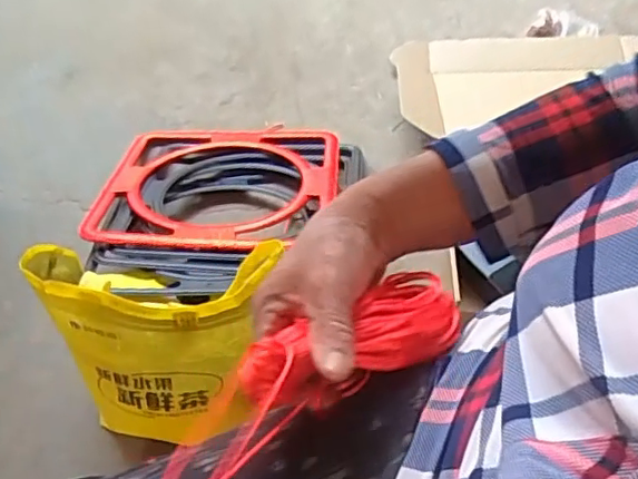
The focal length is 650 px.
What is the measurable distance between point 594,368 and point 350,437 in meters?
0.16

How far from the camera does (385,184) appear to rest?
42.2 cm

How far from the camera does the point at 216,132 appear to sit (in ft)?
3.52

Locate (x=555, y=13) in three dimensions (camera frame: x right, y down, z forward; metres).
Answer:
(0.390, -0.370, 1.181)

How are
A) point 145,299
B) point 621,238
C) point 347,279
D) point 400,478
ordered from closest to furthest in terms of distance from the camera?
1. point 621,238
2. point 400,478
3. point 347,279
4. point 145,299

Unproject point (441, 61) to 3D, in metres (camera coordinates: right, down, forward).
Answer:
(0.200, -0.291, 1.154)

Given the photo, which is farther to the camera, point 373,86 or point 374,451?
point 373,86

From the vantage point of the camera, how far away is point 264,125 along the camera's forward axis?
1.08 meters

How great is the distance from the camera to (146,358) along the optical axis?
0.64 m

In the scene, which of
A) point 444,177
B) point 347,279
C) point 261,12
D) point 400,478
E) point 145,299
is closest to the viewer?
point 400,478

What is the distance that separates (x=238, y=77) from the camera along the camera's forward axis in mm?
1153

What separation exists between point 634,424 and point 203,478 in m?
0.24

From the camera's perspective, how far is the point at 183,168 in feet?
3.35

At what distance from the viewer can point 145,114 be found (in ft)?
3.65

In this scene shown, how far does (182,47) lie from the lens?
1192mm

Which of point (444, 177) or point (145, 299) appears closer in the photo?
point (444, 177)

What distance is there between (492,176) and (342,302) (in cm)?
12.8

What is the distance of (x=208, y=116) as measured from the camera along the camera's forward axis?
1.11 metres

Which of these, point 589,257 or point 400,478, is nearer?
point 589,257

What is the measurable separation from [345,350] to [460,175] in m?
0.14

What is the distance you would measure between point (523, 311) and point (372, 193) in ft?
0.49

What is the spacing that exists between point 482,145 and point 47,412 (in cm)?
63.5

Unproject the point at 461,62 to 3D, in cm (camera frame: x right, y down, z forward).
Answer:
(23.3, -28.8, 115.5)
